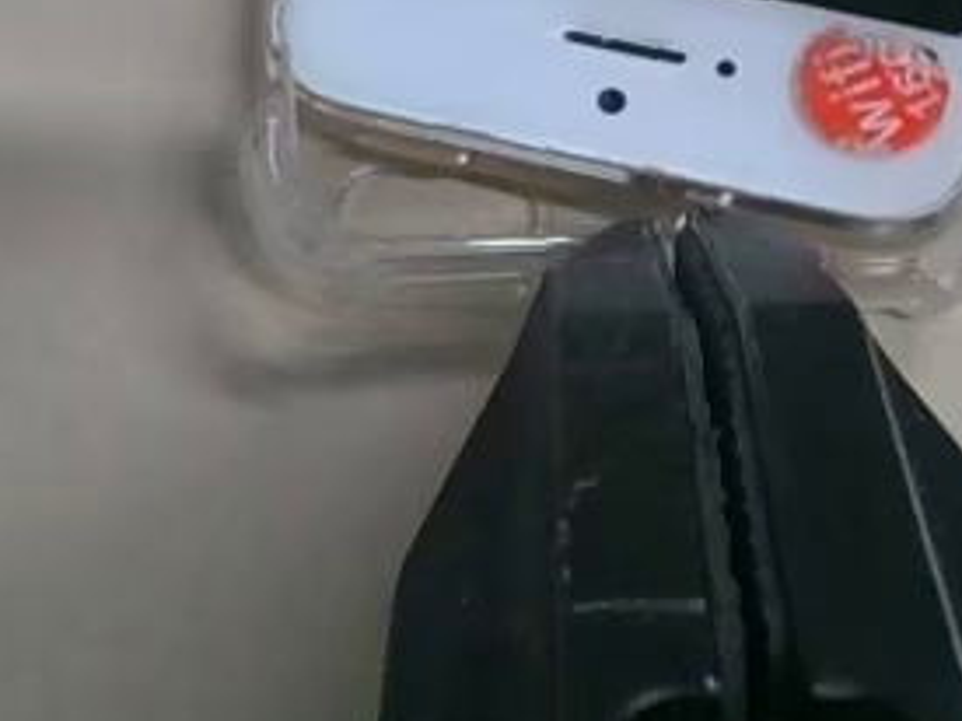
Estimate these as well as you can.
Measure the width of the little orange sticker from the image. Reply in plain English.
A grasp on the little orange sticker requires a jaw opening of about 1.2 centimetres.

